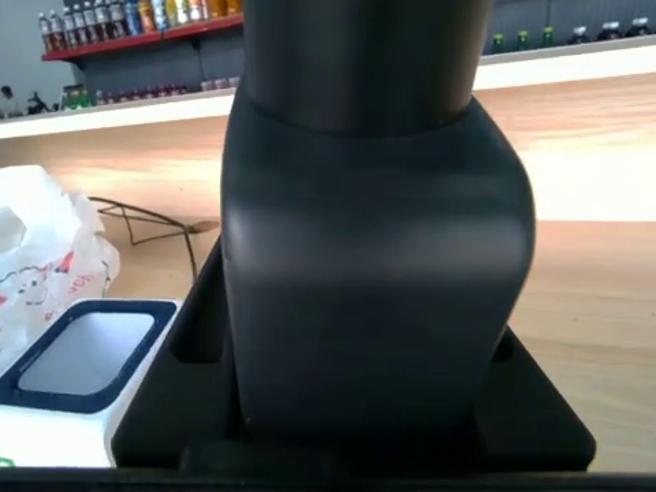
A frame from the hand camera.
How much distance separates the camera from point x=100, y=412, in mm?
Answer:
211 mm
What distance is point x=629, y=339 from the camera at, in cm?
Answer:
36.0 cm
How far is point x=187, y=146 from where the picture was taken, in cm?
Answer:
62.9 cm
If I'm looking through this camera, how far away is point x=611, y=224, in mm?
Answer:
480 mm
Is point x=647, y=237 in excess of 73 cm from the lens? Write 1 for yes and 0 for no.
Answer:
0
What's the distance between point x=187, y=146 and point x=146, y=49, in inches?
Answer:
83.0 in
